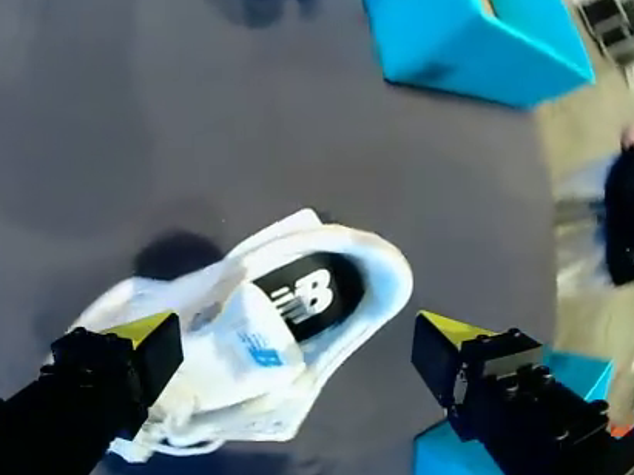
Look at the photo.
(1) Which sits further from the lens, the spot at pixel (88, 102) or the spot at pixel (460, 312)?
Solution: the spot at pixel (460, 312)
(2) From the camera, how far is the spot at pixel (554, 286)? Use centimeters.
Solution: about 44.6 centimetres
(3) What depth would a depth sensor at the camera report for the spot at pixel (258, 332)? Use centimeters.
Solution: about 16.1 centimetres
